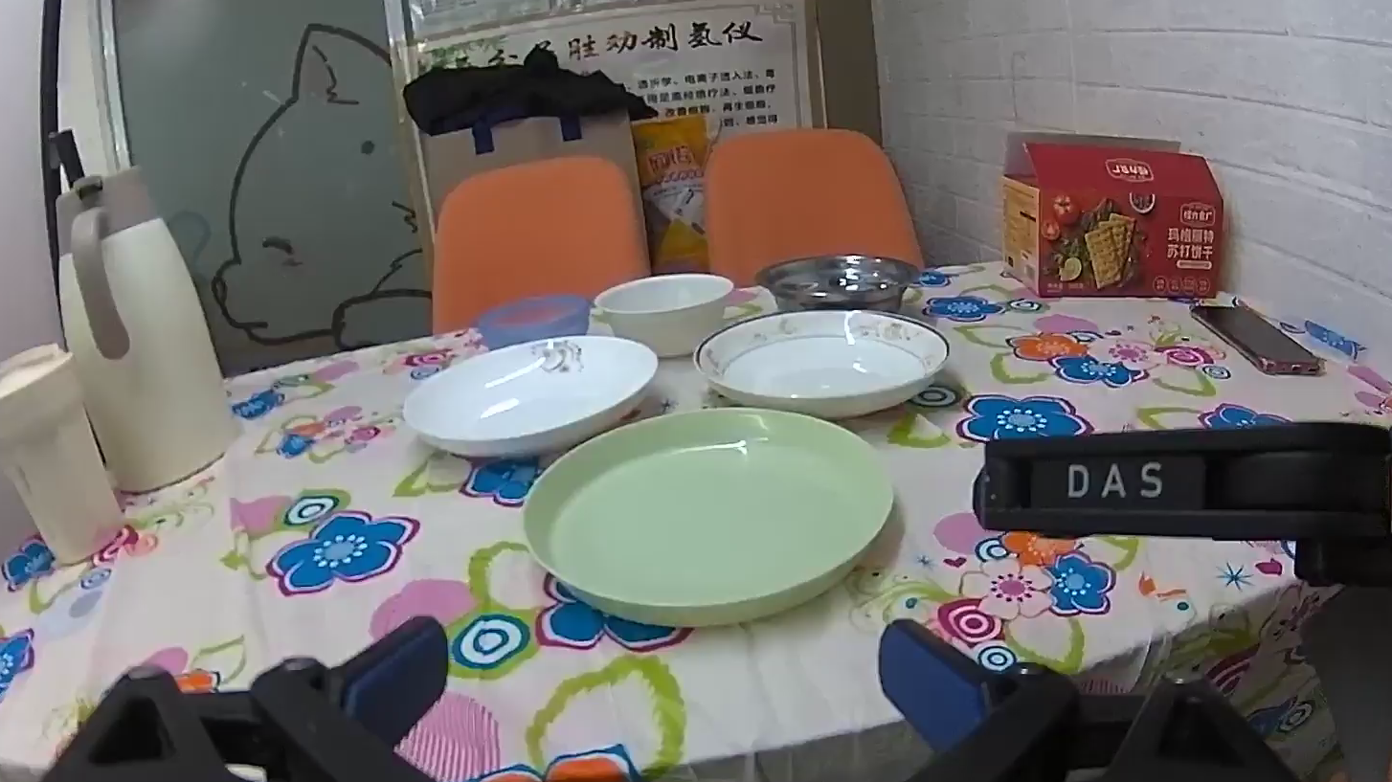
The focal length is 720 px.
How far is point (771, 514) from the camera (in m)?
0.352
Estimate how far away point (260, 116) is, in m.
1.378
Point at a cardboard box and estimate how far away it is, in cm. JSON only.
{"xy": [1102, 215], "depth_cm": 58.2}
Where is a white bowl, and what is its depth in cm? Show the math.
Location: (533, 397)
Edge pixels: (406, 423), (653, 375)
Span in pixels = √((653 − 406)² + (423 − 375)²) = 252 px
True span ≈ 17.0 cm
Distance = focal length × true span / span in pixels = 720 × 17.0 / 252 = 48.6 cm
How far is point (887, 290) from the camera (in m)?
0.552
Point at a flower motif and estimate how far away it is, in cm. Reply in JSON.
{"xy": [347, 548], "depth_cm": 36.5}
